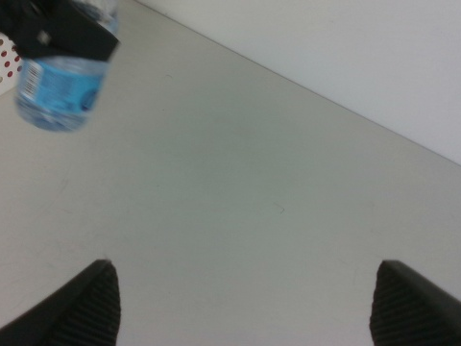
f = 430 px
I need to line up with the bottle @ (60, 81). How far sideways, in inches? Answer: 5.2 inches left.
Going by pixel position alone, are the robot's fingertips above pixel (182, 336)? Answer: Yes.
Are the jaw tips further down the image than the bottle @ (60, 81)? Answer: Yes.
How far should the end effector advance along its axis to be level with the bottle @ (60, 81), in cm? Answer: 22.8 centimetres.
